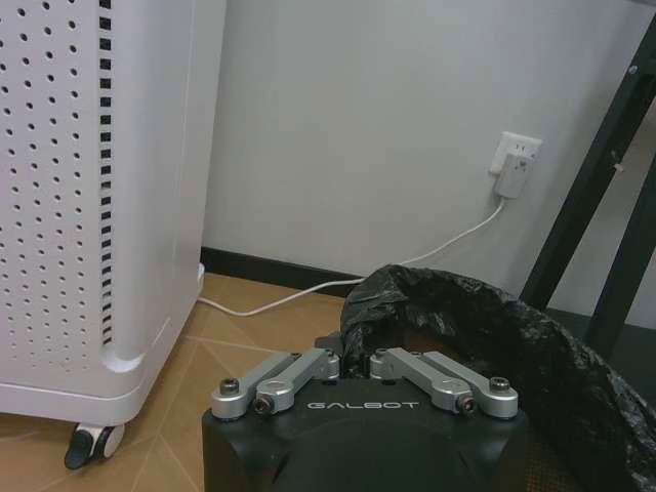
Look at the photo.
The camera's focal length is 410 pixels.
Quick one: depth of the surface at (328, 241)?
Around 35 inches.

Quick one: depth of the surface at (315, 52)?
Around 29 inches.

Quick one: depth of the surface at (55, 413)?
Around 17 inches.

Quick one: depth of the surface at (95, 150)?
Around 13 inches.

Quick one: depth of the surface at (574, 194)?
Around 29 inches.

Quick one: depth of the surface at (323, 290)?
Around 36 inches.

